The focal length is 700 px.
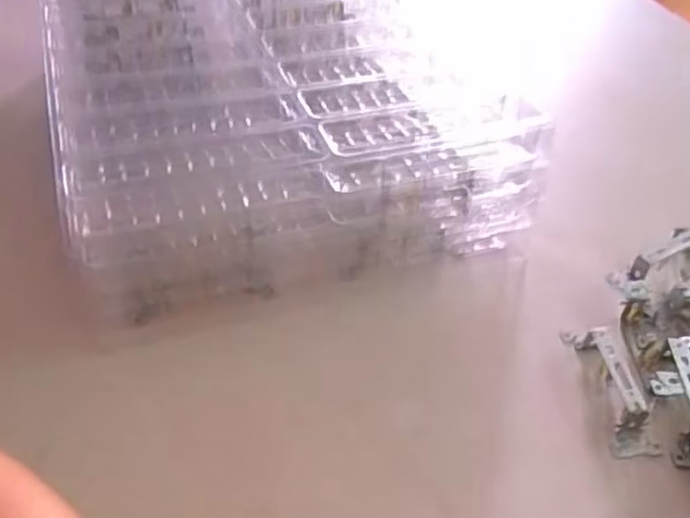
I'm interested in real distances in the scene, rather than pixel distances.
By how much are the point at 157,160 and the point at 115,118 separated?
0.071m

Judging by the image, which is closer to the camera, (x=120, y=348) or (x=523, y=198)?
(x=120, y=348)

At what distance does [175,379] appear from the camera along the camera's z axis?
0.469 metres

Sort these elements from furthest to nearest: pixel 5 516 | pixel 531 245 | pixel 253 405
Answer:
pixel 531 245, pixel 253 405, pixel 5 516

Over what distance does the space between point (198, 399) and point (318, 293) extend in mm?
114

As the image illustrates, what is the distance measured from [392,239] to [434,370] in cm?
11.1

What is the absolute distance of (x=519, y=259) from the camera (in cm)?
57.6

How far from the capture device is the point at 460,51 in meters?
1.406

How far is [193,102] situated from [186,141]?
4.5cm

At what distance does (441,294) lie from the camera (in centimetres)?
53.7

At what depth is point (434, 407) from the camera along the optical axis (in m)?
0.461

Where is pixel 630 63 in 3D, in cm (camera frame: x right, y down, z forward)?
(47.5, -32.5, 114.3)

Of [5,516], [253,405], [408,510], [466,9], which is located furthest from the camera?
[466,9]

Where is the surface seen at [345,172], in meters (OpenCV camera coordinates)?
(0.000, -0.062, 0.502)

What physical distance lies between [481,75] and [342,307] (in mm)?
1032

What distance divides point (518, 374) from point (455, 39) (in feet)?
3.443

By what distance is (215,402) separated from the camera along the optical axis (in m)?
0.457

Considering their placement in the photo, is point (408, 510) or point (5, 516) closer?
point (5, 516)

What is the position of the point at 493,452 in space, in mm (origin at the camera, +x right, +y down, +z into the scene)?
(94, 122, 440)

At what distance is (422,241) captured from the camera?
0.548 meters

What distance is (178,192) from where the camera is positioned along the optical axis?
0.479 meters

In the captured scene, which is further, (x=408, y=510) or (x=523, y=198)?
(x=523, y=198)

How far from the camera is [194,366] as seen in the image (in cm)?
47.7
